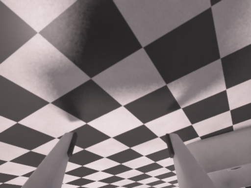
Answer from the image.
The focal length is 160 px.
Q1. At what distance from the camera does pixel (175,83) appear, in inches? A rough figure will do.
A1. 4 inches

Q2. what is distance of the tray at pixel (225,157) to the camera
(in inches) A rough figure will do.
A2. 7 inches

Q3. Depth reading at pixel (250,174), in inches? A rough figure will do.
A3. 12 inches

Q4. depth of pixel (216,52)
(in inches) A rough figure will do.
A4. 4 inches

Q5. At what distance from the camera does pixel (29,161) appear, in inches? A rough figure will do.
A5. 7 inches

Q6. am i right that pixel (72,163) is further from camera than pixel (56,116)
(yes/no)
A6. yes

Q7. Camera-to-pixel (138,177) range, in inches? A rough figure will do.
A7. 11 inches

